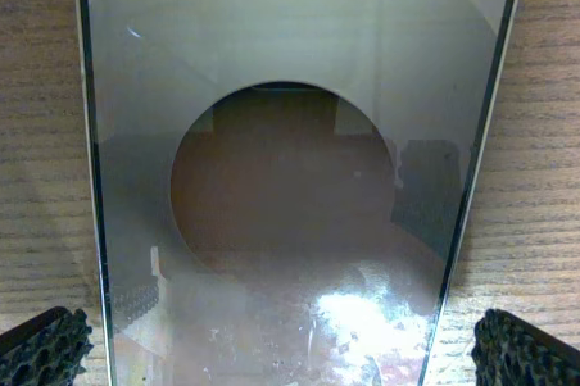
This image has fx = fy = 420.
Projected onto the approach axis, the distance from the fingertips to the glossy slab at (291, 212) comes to 0.012 m.
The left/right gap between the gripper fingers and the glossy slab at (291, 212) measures 0.003 m right.
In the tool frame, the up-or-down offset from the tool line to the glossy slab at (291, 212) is 0.025 m up.
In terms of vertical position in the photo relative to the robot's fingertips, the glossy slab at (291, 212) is further up.
